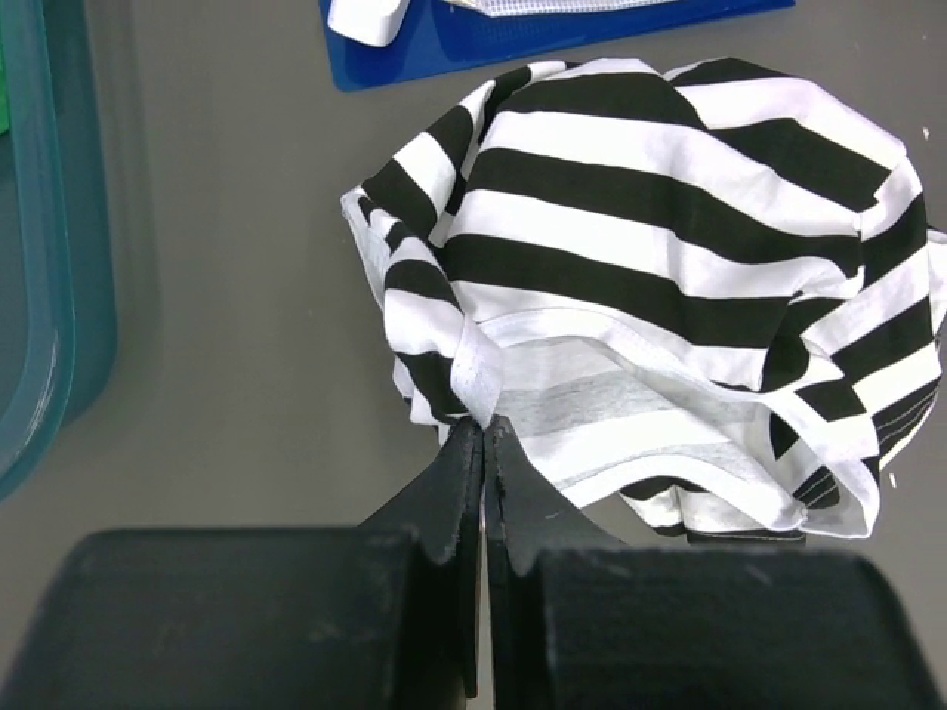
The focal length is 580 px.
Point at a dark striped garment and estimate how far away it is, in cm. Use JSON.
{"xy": [678, 269], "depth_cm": 22.1}
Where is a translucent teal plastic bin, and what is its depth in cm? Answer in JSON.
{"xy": [56, 292], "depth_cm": 21.1}
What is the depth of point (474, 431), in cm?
12.9
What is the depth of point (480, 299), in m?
0.236
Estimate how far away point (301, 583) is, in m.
0.032
